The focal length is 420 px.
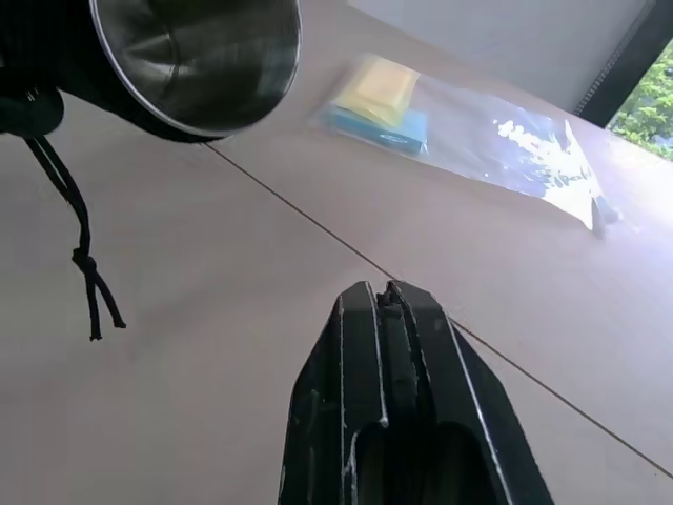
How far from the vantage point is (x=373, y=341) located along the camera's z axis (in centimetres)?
6.9

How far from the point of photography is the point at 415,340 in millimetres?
69

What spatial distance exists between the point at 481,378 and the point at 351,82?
30.7cm

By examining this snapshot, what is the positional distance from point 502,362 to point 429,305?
5.51 inches

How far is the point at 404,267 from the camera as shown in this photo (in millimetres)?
212

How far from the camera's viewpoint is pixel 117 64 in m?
0.10

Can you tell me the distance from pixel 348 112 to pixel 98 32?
21.5 cm

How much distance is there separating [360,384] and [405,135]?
265 mm

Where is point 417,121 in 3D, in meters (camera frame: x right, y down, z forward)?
(0.068, -0.102, 0.319)

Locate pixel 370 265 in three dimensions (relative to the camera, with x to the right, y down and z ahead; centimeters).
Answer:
(2.0, 0.6, 20.9)

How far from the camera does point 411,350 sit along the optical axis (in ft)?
0.22

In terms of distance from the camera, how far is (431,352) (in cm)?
6.6

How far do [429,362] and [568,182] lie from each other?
1.039ft

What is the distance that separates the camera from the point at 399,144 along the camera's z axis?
0.972ft

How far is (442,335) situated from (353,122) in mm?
251

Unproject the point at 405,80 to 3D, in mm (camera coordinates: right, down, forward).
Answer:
(64, -149, 354)

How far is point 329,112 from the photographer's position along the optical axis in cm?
31.0

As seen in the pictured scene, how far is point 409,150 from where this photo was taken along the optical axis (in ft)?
0.97
